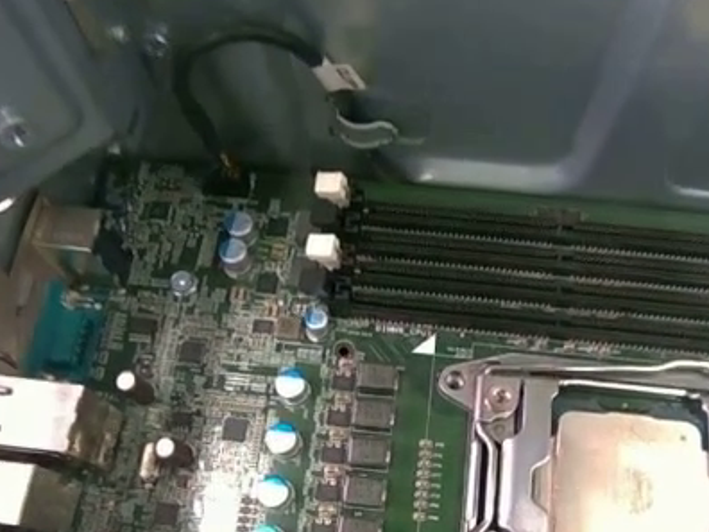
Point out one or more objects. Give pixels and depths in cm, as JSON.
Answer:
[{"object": "cpu cover", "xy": [512, 488], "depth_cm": 17.7}, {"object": "green motherboard", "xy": [194, 506], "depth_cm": 18.5}]

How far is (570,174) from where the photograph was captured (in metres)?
0.215

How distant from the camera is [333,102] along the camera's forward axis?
199mm

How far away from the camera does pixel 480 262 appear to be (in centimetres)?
20.8

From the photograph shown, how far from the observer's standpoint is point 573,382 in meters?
0.189

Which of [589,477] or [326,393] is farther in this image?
[326,393]

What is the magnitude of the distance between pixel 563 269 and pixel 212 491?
4.60 inches

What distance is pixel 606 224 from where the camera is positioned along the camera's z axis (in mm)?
212

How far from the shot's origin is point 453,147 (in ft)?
0.706

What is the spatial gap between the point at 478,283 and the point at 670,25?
0.082m

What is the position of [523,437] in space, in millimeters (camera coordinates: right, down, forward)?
(45, 45, 182)

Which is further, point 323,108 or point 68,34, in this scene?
point 323,108

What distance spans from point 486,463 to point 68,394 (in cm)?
10.5

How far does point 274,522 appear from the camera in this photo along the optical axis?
0.182m

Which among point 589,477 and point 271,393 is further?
point 271,393

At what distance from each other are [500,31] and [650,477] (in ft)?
0.384

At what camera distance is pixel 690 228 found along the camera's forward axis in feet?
0.696

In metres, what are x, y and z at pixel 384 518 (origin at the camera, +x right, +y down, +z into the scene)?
(0.008, 0.066, 0.181)
